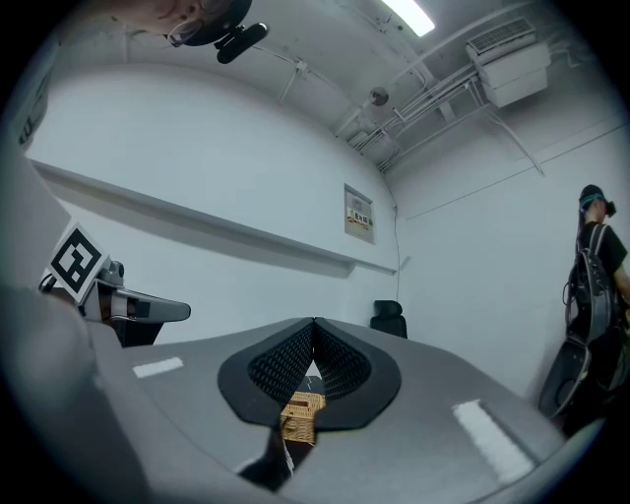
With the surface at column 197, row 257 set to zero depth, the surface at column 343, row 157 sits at 75.4cm.
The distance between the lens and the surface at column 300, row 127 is 122.6cm.
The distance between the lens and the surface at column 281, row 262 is 98.9cm.
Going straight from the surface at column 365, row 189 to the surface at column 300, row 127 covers 93.5cm.
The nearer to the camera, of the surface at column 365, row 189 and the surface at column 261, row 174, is the surface at column 261, row 174.
